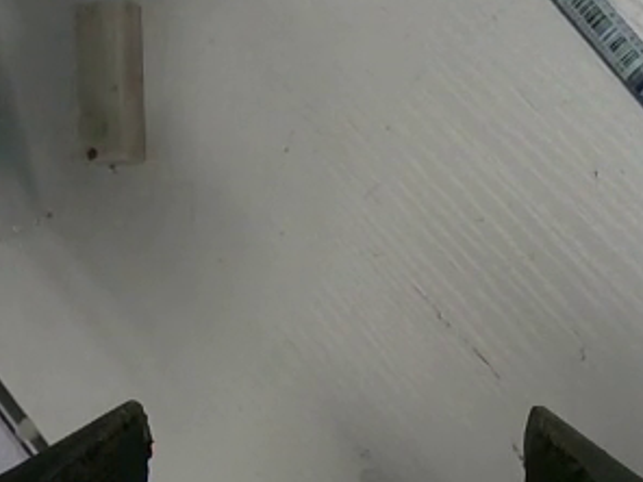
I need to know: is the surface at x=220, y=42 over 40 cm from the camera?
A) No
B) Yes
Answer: A)
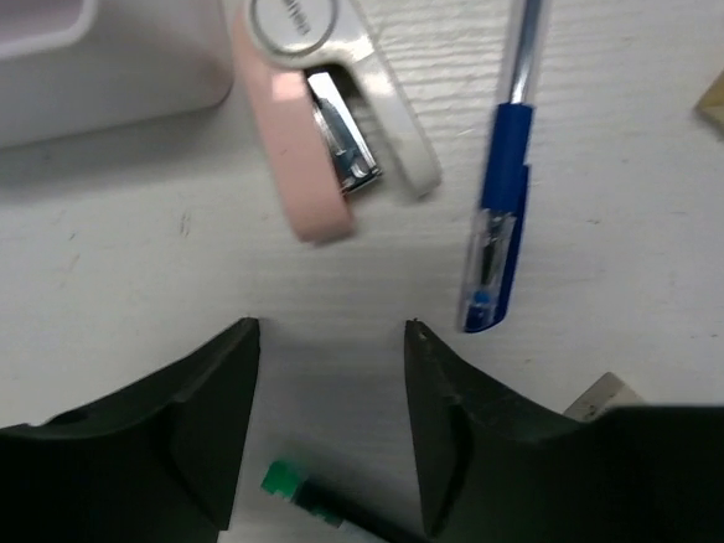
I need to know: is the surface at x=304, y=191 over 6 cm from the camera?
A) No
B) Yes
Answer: B)
